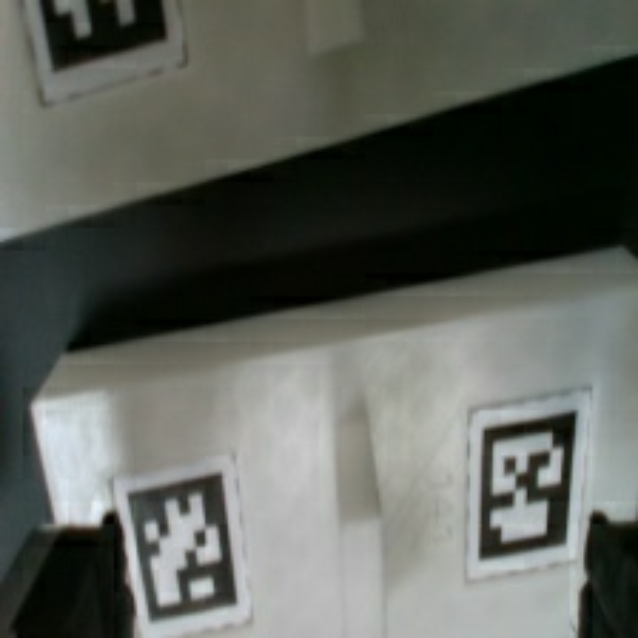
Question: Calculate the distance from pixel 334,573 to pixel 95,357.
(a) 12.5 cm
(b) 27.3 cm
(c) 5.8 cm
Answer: (c)

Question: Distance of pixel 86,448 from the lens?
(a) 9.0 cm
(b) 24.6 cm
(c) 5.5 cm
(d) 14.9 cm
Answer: (a)

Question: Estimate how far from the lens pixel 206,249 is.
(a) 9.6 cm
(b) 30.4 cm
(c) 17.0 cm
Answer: (a)

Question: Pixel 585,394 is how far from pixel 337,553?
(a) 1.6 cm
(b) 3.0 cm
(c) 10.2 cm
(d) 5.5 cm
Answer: (d)

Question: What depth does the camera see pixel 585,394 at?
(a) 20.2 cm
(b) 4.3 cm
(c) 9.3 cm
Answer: (c)

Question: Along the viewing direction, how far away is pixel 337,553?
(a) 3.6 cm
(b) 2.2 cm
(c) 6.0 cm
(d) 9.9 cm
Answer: (d)

